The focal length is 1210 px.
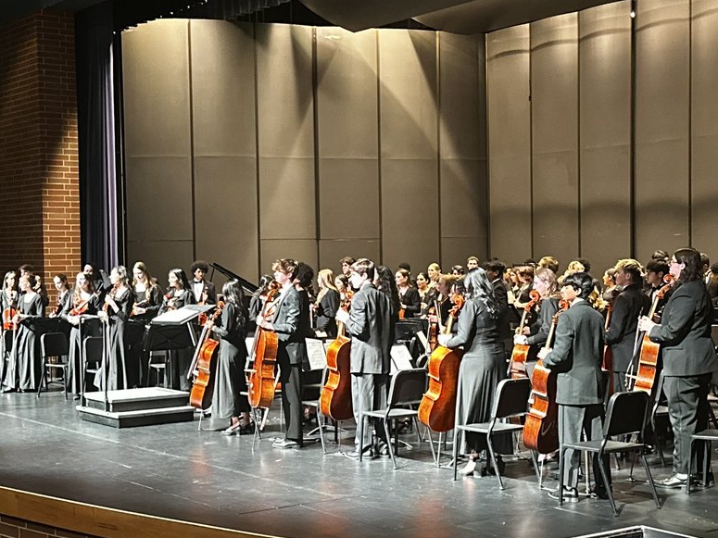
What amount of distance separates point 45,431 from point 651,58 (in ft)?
32.3

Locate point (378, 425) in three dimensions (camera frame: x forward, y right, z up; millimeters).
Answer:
(9183, 149, -1197)

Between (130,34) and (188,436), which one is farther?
(130,34)

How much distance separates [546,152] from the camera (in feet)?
58.9

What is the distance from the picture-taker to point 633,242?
54.2ft

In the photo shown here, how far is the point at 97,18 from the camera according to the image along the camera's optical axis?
47.5 feet

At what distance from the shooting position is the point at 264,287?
10.8 m

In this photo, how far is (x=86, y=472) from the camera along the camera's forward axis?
8.02 metres

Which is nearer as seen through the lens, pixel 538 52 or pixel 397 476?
pixel 397 476

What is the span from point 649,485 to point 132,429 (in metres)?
4.71

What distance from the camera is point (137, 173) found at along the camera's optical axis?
16.9 meters

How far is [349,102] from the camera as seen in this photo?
1831 cm

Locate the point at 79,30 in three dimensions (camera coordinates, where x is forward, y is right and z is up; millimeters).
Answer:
(14762, -3415, 2916)

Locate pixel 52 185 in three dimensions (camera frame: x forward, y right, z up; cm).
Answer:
(1461, -372, 101)

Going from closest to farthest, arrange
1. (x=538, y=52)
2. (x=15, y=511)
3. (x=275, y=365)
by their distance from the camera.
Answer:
(x=15, y=511) < (x=275, y=365) < (x=538, y=52)

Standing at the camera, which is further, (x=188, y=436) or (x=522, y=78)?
(x=522, y=78)

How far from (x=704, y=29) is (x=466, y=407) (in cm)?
902

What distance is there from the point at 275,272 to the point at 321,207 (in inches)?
340

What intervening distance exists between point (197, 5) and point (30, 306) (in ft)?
13.0

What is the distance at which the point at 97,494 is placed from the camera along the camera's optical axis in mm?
7157

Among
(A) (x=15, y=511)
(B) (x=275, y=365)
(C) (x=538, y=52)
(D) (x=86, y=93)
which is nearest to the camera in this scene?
(A) (x=15, y=511)

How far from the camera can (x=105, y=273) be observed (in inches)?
563

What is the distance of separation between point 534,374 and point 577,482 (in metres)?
0.75
